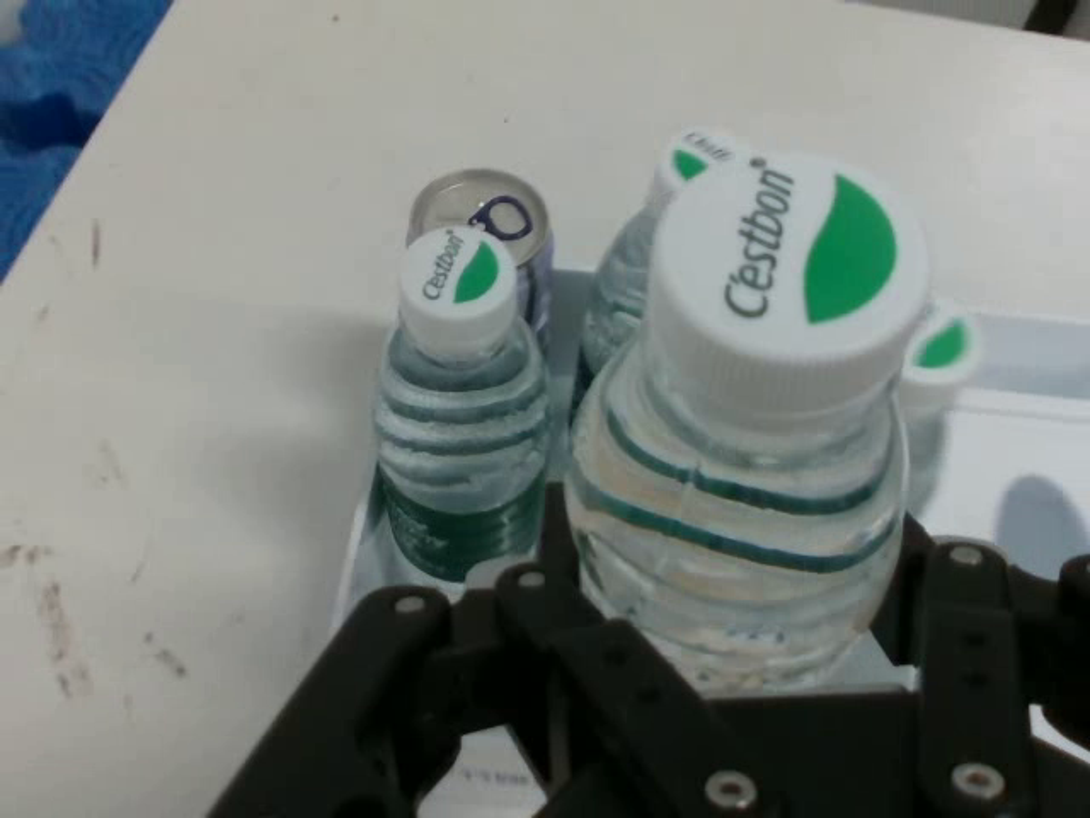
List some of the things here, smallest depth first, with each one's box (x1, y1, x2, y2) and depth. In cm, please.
- metal beverage can: [407, 169, 554, 349]; 36.4 cm
- white plastic tray: [334, 271, 1090, 818]; 39.0 cm

